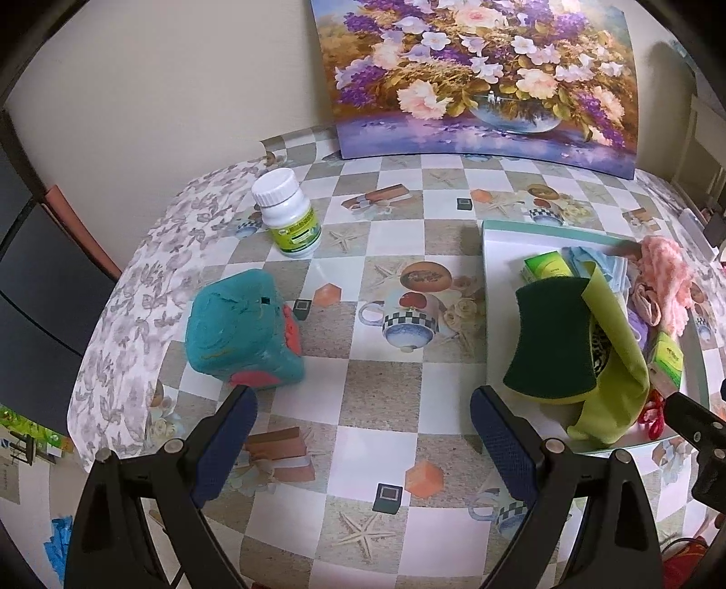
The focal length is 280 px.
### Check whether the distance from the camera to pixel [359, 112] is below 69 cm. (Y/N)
Y.

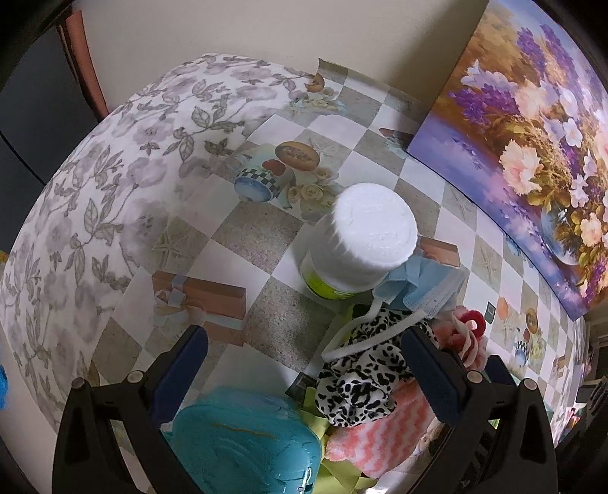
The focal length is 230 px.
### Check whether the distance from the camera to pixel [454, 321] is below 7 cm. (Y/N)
N.

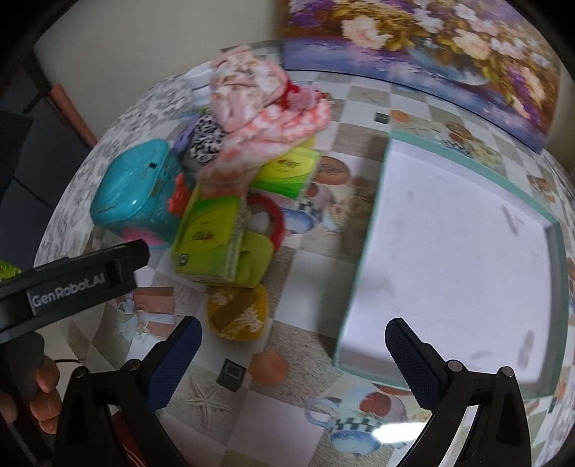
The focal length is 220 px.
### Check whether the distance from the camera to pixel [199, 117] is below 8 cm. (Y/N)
N.

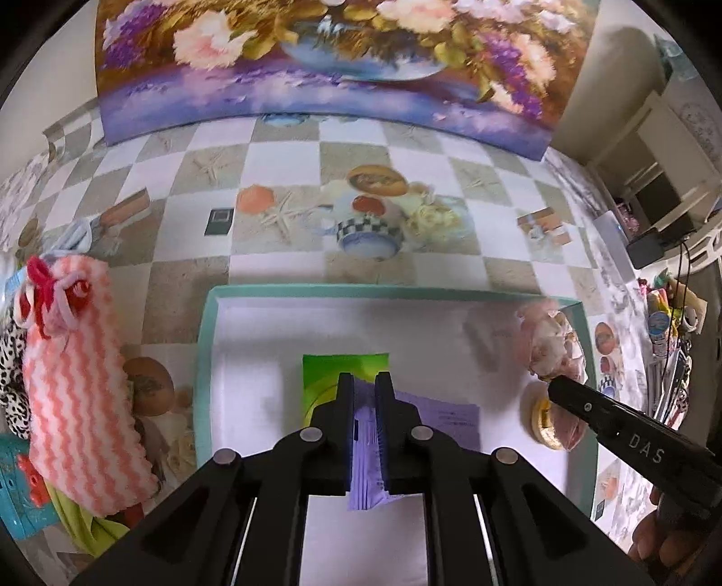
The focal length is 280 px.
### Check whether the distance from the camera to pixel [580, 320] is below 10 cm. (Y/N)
N.

